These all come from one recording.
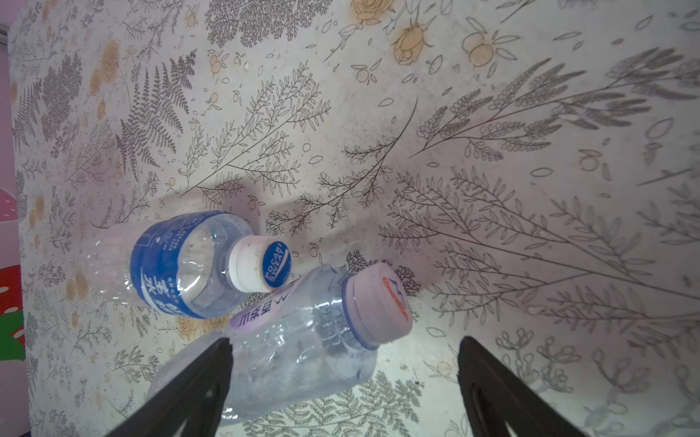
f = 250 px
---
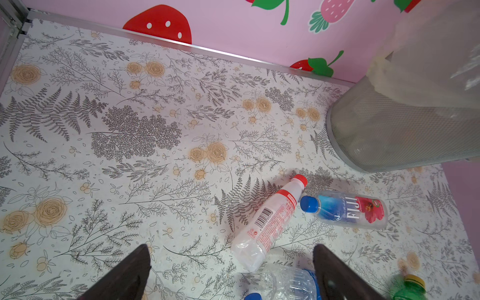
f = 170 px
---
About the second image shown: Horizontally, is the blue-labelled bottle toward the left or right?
right
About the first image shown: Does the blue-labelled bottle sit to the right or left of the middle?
left
